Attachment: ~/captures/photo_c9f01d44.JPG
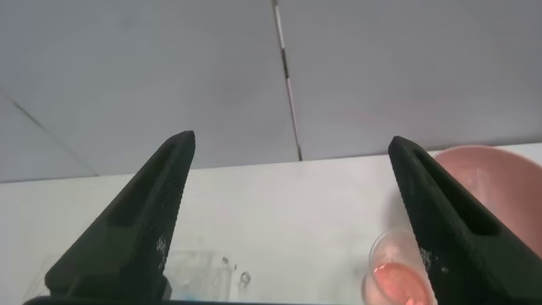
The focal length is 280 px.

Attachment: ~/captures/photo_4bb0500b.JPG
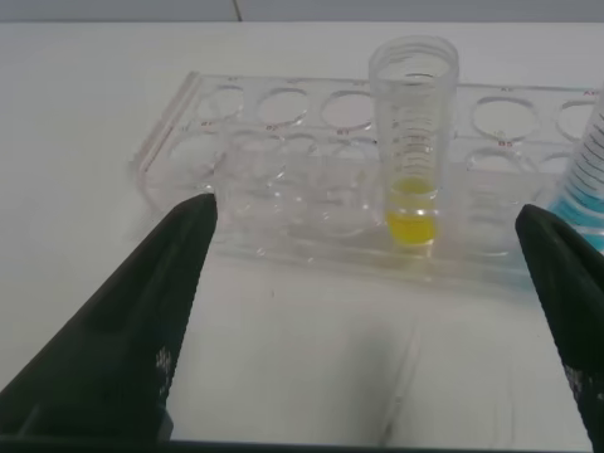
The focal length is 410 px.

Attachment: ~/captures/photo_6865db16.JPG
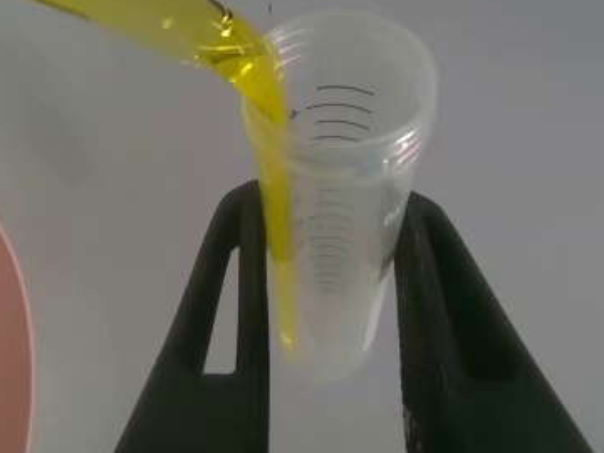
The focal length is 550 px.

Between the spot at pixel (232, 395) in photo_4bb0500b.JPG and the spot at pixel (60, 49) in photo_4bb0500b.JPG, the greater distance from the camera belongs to the spot at pixel (60, 49) in photo_4bb0500b.JPG.
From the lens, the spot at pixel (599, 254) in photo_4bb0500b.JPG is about 8.8 cm away.
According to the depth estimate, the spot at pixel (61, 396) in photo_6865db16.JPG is 30.8 cm from the camera.
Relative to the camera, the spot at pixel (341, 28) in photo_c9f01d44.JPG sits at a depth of 29.6 cm.
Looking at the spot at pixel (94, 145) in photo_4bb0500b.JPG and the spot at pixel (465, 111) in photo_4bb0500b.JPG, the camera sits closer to the spot at pixel (465, 111) in photo_4bb0500b.JPG.
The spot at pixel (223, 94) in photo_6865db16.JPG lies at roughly 28.0 cm from the camera.
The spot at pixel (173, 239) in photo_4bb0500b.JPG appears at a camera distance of 10.0 cm.
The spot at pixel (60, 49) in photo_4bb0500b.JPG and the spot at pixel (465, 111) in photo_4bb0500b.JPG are 41.5 cm apart.
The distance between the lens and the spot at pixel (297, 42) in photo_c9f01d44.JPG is 31.0 cm.
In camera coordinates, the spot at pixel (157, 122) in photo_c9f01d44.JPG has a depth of 41.6 cm.
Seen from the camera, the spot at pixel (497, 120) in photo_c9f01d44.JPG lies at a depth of 39.4 cm.
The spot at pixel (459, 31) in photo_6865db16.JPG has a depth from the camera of 28.9 cm.
